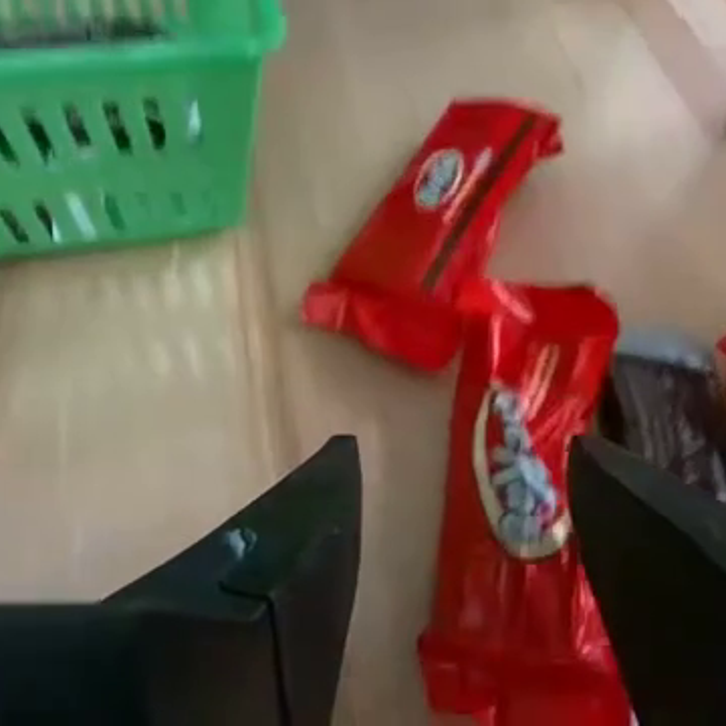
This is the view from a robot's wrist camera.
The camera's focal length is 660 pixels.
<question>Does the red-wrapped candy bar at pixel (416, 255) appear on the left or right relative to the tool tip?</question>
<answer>left</answer>
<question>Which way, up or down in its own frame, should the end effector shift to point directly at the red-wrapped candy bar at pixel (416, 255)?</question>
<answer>up</answer>
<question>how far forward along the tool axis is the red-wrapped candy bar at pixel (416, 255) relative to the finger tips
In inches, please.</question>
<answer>2.1</answer>
